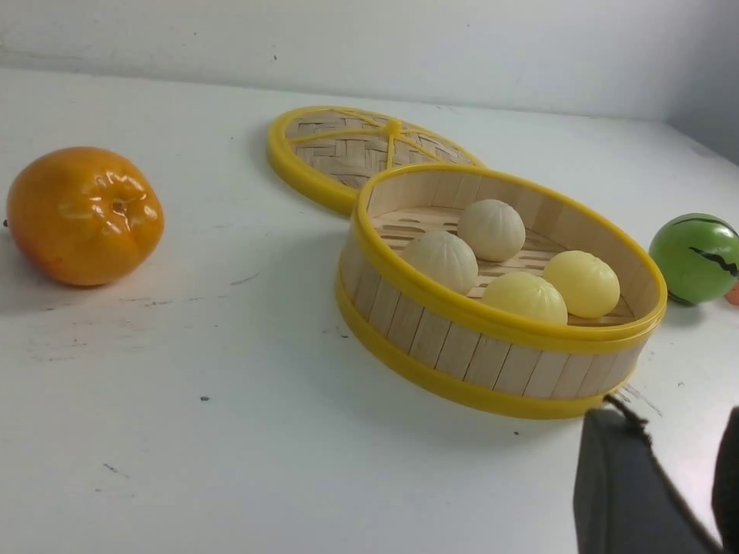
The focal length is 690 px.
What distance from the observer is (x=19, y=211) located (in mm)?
391

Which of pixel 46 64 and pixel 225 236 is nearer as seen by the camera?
pixel 225 236

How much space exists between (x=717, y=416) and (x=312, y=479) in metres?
0.300

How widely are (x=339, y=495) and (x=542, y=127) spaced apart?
2.436 ft

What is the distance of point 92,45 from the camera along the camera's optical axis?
0.711 m

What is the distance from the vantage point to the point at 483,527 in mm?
344

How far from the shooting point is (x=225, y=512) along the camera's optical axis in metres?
0.317

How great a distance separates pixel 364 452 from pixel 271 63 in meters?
0.559

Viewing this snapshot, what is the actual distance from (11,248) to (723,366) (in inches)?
20.24

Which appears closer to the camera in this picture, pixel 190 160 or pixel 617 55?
pixel 190 160

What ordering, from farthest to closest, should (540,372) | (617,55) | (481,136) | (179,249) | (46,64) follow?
(617,55) > (481,136) > (46,64) > (179,249) > (540,372)

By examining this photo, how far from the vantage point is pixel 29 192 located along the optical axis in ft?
1.278

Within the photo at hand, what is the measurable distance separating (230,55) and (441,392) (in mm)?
512

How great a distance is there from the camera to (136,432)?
34.4cm

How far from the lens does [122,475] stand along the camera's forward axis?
32.1 cm

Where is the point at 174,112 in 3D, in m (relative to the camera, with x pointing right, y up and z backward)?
(-0.187, 0.158, -0.684)

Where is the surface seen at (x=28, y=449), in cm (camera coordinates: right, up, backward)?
(-15.3, -7.8, -32.2)

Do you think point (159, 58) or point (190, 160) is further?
point (159, 58)

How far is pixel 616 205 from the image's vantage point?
0.778 meters

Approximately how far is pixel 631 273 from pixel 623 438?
44.5 centimetres

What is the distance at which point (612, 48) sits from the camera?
100.5 centimetres

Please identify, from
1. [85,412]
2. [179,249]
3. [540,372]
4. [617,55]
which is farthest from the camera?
[617,55]

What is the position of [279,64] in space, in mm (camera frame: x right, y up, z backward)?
(-102, 243, -806)
